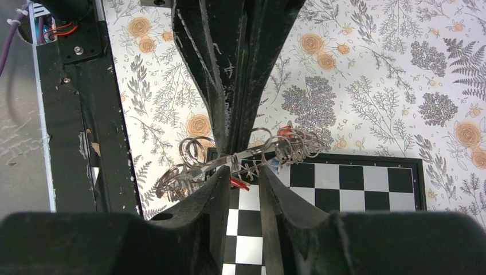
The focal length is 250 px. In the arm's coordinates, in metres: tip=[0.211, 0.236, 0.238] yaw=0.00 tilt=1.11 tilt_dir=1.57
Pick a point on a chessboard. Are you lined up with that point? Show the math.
Chessboard: pixel (345, 183)
Where the gripper would land if it went straight down: (247, 188)
Error right in the picture ~ 0.141 m
Error up in the picture ~ 0.006 m
Picture right, in the arm's axes = (cos(yaw), sin(yaw)) = (cos(0.00), sin(0.00)) = (1.000, 0.000)
Picture up, in the arm's axes = (-sin(yaw), cos(yaw)) = (0.000, 1.000)
Move = error right * picture right + error up * picture up = 0.141 * (1.000, 0.000) + 0.006 * (0.000, 1.000) = (0.141, 0.006) m
New position = tip + move = (0.211, 0.236) + (0.141, 0.006) = (0.352, 0.242) m
Length of the move = sqrt(0.141**2 + 0.006**2) = 0.141 m
Lined up (within 0.02 m)? 0.141 >= 0.02, so no
